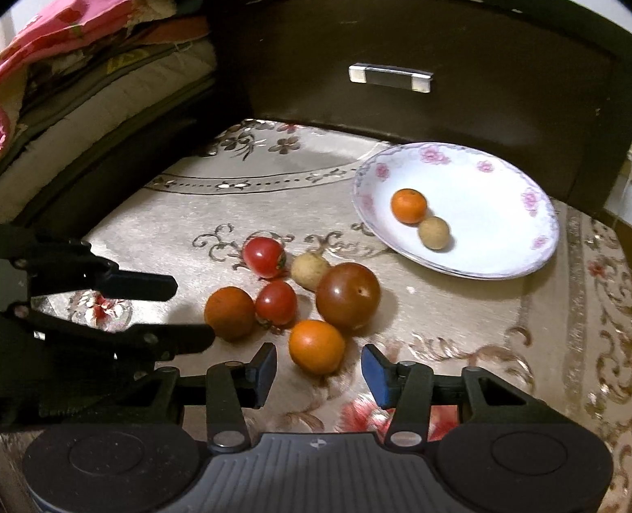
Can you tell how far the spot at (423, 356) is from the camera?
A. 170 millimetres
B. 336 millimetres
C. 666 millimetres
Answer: A
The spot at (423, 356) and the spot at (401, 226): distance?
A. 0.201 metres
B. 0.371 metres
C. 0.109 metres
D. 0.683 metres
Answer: C
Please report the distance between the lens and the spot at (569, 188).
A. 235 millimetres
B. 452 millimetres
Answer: A
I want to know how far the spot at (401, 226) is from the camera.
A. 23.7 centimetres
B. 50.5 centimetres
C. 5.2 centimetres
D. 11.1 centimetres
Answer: A
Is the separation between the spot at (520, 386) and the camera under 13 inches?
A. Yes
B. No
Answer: A
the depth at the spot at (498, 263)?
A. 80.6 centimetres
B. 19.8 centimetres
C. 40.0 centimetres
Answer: B
